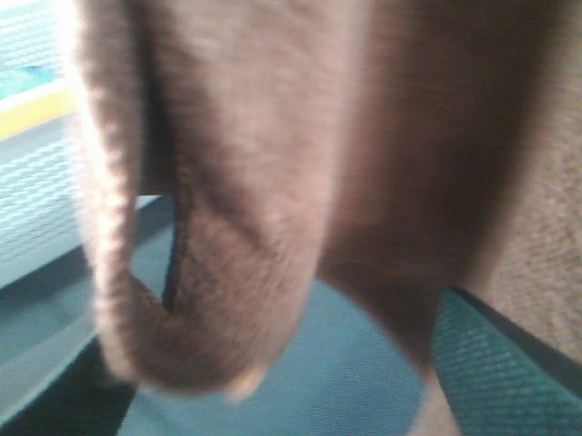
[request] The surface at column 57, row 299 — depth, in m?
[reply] 0.460
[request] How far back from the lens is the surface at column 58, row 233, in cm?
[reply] 44.9
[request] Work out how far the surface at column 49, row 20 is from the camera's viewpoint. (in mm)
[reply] 586
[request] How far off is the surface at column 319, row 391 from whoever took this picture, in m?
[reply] 0.418
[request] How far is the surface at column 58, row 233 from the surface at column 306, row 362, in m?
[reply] 0.272
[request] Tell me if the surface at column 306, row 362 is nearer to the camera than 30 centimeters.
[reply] No
